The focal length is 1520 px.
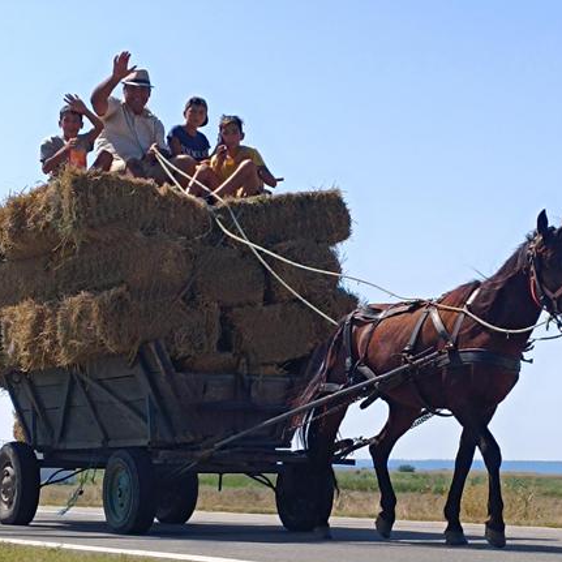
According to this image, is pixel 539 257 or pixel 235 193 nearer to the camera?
pixel 539 257

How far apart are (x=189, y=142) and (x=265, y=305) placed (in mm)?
2265

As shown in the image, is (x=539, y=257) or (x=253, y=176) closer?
(x=539, y=257)

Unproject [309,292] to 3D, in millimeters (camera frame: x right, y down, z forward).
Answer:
(280, 115, 14904)

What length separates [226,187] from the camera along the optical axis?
15.1 metres

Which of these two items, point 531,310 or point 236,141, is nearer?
point 531,310

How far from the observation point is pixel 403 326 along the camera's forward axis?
13.8 m

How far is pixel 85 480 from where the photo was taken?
17.3 m

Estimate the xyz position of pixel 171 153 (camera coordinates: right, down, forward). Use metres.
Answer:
(-1.14, -1.33, 15.96)

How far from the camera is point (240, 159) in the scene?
15.6 meters

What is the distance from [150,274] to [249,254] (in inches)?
42.4

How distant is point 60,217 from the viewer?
14.2 metres

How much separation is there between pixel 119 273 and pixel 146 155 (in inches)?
76.7

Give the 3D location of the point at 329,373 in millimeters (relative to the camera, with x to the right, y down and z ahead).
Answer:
(462, 887, 14590)

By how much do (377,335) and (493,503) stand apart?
85.0 inches

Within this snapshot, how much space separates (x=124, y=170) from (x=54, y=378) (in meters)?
2.49

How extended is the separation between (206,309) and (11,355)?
2.54 meters

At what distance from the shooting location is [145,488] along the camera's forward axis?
1443 cm

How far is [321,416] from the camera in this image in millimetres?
14400

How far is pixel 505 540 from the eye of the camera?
43.3 ft

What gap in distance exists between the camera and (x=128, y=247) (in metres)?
13.9
